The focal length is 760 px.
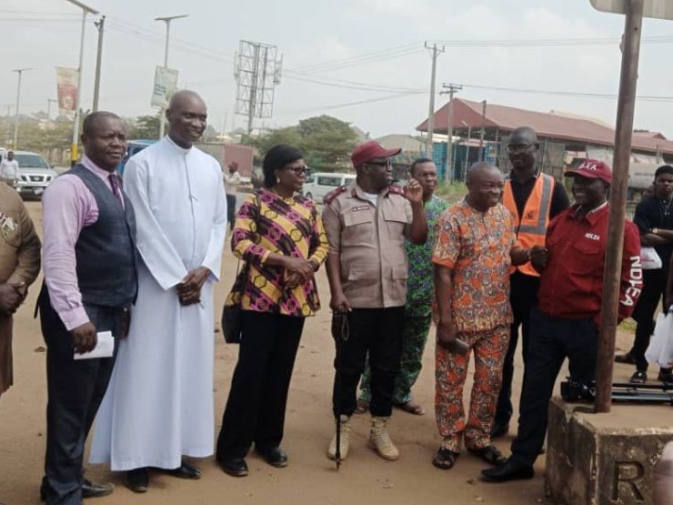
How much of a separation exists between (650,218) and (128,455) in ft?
15.9

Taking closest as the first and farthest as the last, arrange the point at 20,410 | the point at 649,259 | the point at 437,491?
the point at 437,491 < the point at 20,410 < the point at 649,259

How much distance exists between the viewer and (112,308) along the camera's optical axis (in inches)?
147

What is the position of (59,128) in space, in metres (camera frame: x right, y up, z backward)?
(-26.98, 12.08, -75.21)

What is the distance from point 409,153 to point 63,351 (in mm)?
45073

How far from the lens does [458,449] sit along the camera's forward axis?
4642 millimetres

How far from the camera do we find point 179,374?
162 inches

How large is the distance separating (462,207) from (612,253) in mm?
1032

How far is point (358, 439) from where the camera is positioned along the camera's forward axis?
16.4ft

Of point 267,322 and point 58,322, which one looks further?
point 267,322

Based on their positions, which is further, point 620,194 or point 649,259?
point 649,259

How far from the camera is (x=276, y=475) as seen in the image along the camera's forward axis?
434 cm

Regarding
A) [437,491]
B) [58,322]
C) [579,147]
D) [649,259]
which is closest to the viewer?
[58,322]

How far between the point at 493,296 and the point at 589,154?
35.2 metres

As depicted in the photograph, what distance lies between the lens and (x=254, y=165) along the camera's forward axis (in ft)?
152

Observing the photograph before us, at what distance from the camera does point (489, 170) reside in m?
4.39

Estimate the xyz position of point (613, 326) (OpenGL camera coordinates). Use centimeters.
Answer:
(138, -37, -372)

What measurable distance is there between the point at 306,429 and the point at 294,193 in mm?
1698

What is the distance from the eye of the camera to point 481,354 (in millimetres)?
4513

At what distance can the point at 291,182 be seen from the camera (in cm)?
438

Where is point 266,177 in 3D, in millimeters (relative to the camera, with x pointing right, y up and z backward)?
(-409, 441, -4493)

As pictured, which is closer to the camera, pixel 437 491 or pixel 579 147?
pixel 437 491

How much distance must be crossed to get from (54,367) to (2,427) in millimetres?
1573
